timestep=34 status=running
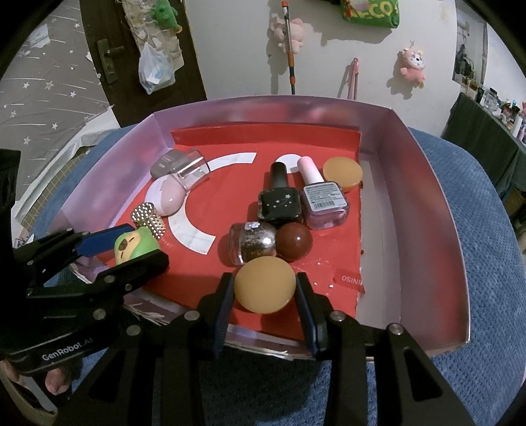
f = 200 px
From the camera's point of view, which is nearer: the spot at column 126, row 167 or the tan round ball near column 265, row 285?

The tan round ball near column 265, row 285.

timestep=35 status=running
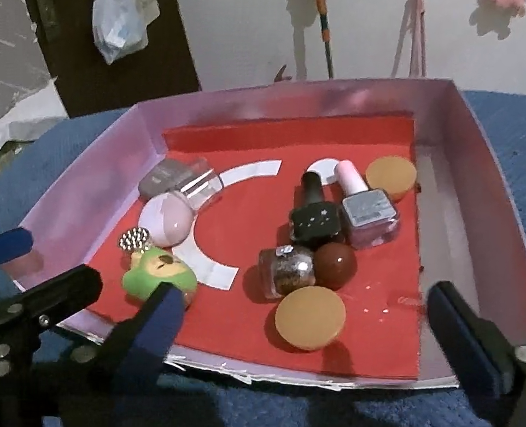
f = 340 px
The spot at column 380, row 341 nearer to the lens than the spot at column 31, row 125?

Yep.

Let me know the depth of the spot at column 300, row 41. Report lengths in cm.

About 131.4 centimetres.

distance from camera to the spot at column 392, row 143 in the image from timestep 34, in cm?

About 16.2 centimetres.

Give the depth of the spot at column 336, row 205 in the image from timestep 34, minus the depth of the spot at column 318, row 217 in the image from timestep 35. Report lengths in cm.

-7.0 centimetres.

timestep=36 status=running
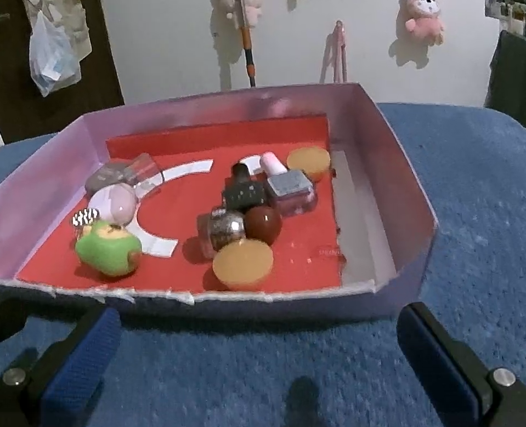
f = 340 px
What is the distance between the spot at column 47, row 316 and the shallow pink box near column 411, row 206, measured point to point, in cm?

About 25.0 centimetres.

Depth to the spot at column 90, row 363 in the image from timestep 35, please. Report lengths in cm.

About 6.9 centimetres.

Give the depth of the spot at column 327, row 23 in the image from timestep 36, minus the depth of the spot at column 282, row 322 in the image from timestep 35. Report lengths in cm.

105.4 centimetres.

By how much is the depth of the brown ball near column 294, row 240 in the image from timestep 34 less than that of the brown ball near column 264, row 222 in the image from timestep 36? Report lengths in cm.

9.2 centimetres.

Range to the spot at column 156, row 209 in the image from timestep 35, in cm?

About 25.6 centimetres.

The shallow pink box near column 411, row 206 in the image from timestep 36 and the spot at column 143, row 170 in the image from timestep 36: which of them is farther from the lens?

The spot at column 143, row 170 in the image from timestep 36.

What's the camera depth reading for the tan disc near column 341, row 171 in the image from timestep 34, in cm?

About 16.8 centimetres.

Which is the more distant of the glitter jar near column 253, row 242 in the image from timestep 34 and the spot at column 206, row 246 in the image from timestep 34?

The spot at column 206, row 246 in the image from timestep 34.

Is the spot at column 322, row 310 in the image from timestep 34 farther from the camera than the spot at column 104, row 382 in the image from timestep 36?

Nope.

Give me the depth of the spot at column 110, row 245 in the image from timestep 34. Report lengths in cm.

About 13.8 centimetres.

